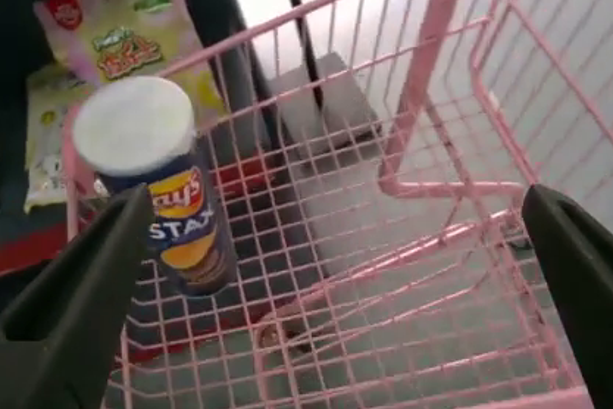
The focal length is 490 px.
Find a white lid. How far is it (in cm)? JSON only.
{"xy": [134, 121], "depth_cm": 27.6}
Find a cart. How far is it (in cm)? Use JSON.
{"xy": [449, 319], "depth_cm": 94.1}
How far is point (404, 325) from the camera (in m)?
0.931
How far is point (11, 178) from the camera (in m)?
0.673
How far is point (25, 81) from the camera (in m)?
0.758
